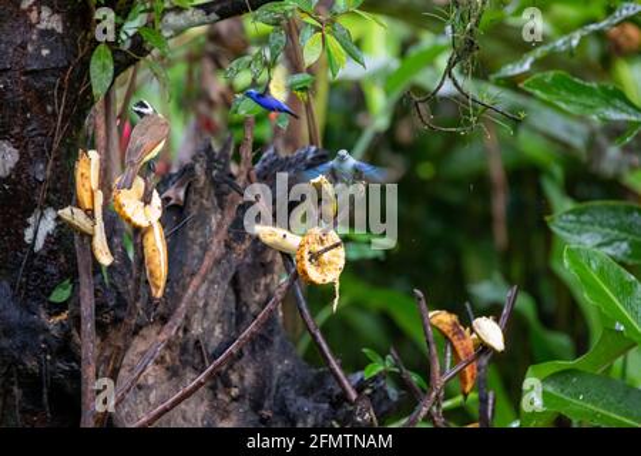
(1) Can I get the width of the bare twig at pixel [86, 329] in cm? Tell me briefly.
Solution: Around 2 cm across.
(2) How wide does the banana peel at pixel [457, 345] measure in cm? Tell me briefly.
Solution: About 3 cm.
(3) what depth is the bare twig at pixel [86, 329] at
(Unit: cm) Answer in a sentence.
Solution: It's about 239 cm away.
